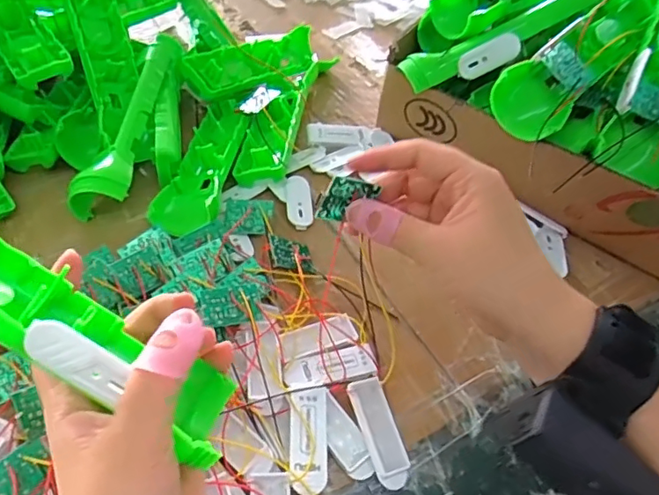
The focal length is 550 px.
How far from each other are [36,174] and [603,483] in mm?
423

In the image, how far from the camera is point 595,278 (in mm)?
395

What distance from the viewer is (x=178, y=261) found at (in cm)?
36.3

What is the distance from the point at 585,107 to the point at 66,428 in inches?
15.01

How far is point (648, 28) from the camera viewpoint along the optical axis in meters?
0.398

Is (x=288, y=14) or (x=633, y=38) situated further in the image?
(x=288, y=14)

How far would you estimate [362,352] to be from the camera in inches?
13.29

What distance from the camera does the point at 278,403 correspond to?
30.7cm

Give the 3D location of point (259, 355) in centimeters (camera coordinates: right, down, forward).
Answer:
(-4.0, 6.2, 31.5)

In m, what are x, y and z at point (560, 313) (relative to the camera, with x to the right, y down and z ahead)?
(0.113, 0.032, 0.272)

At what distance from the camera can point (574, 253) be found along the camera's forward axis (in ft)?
1.349

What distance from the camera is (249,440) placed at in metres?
0.291

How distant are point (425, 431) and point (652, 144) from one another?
0.246 metres

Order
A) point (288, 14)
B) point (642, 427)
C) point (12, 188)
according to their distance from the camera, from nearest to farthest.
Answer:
point (642, 427)
point (12, 188)
point (288, 14)

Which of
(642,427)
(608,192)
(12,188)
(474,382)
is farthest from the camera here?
(12,188)

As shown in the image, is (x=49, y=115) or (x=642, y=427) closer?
(x=642, y=427)

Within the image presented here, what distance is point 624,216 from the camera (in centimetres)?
37.9

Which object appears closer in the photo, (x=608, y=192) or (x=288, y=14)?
(x=608, y=192)

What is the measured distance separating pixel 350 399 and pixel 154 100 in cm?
27.7

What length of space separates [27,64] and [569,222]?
426 millimetres

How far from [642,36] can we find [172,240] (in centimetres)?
36.5

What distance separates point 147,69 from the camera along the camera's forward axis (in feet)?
1.431

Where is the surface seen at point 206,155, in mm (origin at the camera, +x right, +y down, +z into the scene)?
(-95, -71, 421)
